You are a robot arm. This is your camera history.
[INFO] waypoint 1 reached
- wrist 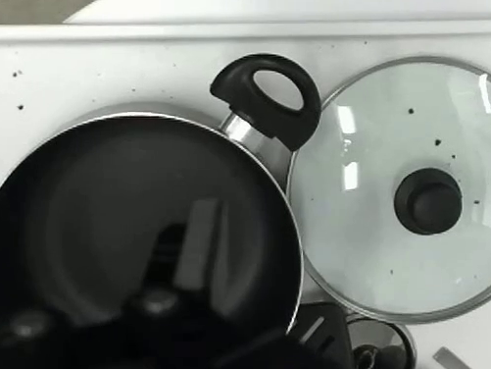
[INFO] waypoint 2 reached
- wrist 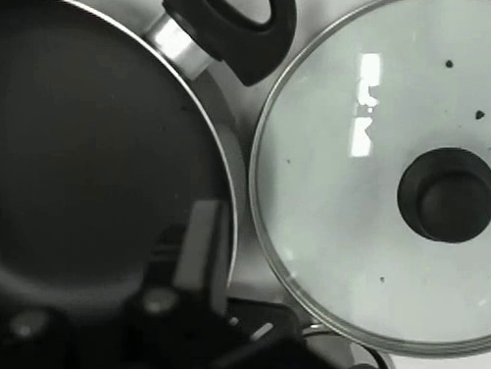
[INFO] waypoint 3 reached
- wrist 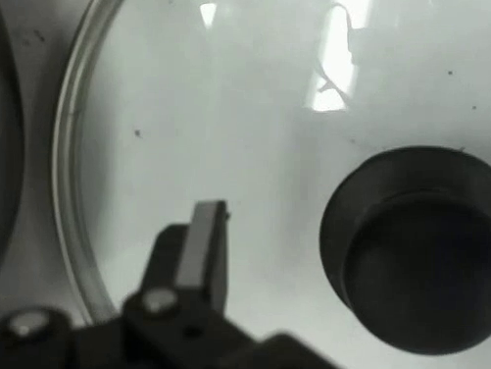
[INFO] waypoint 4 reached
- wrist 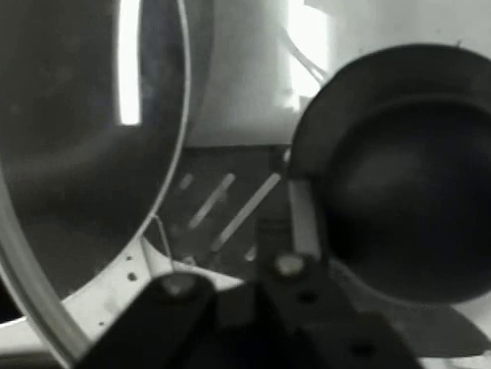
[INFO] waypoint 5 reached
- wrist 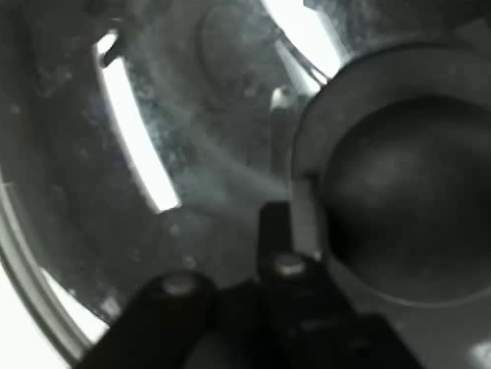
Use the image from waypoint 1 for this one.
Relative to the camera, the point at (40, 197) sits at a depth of 64cm.
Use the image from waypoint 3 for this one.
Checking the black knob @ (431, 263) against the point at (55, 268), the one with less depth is the black knob @ (431, 263).
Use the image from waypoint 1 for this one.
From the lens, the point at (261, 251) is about 65cm away.
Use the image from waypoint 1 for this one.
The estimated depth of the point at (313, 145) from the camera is 64cm.
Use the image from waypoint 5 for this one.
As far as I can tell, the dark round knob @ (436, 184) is 15cm from the camera.
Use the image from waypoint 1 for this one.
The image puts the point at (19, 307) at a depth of 64cm.
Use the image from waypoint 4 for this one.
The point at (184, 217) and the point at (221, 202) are 2cm apart.
